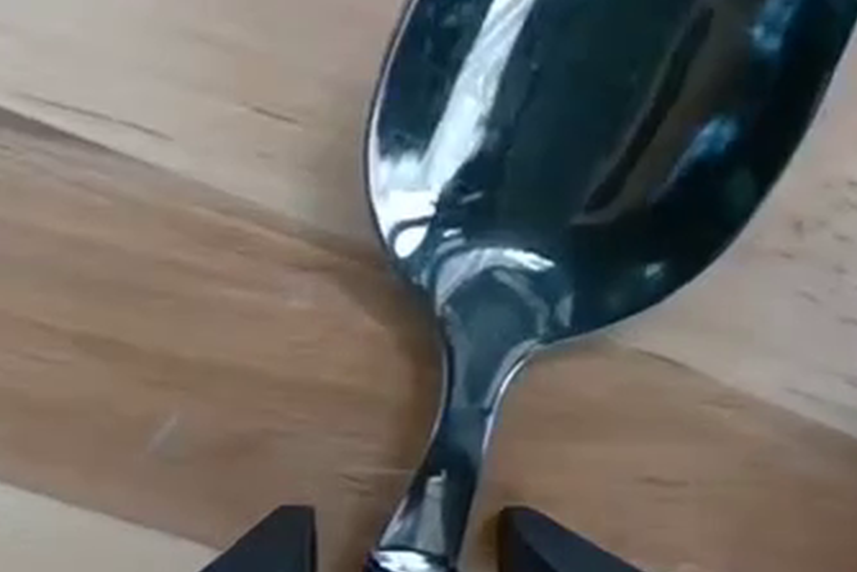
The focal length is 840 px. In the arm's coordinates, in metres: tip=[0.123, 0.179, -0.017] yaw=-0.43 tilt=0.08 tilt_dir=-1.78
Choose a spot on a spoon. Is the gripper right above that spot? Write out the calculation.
Spoon: at (611, 62)
Where the gripper would land: (412, 542)
Gap right in the picture ≈ 0.018 m
Gap up in the picture ≈ 0.059 m
Picture right, in the arm's axes = (cos(yaw), sin(yaw)) = (cos(-0.43), sin(-0.43)) = (0.909, -0.417)
Picture up, in the arm's axes = (-sin(yaw), cos(yaw)) = (0.417, 0.909)
Move = gap right × picture right + gap up × picture up = 0.018 × (0.909, -0.417) + 0.059 × (0.417, 0.909) = (0.041, 0.046) m
New position = tip + move = (0.123, 0.179) + (0.041, 0.046) = (0.164, 0.225) m
Distance to move = √(0.041² + 0.046²) = 0.062 m
Lined up (within 0.02 m)? 0.062 ≥ 0.02, so no
